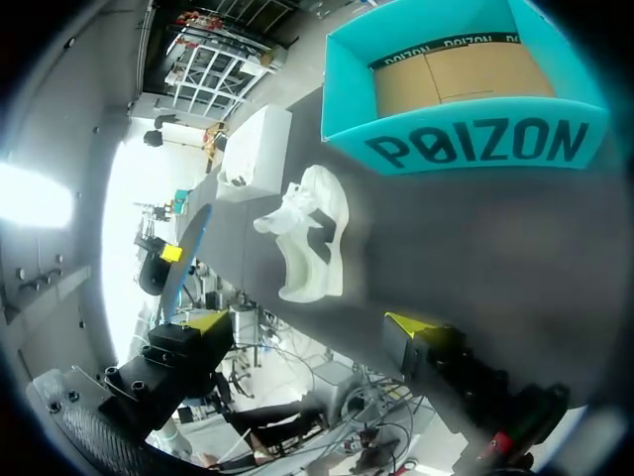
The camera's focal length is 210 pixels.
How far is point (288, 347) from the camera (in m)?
1.790
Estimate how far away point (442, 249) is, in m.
0.273
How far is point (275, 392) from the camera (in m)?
1.952
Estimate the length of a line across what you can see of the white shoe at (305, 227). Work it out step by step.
Actual size ≈ 23.8 cm
Opposite edges: (290, 185), (331, 294)
Apparent size = √((331 - 290)² + (294 - 185)²) = 116 px
